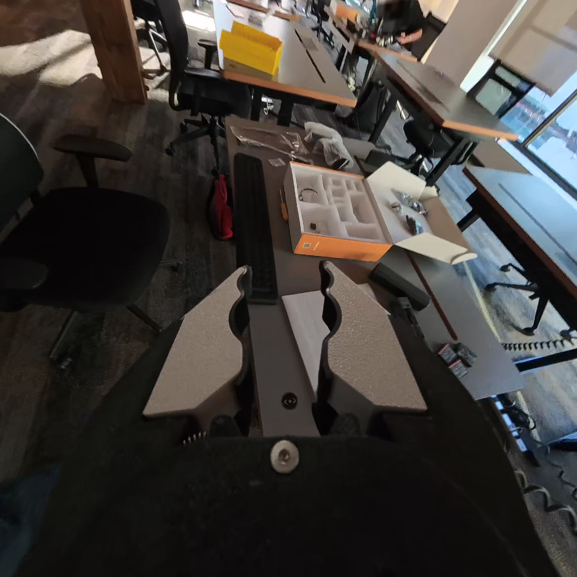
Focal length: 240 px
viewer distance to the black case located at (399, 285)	701 mm.
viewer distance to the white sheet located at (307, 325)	600 mm.
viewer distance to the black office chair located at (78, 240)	831 mm.
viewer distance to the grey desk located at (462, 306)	784 mm.
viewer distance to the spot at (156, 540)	40 mm.
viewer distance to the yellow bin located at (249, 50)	1186 mm.
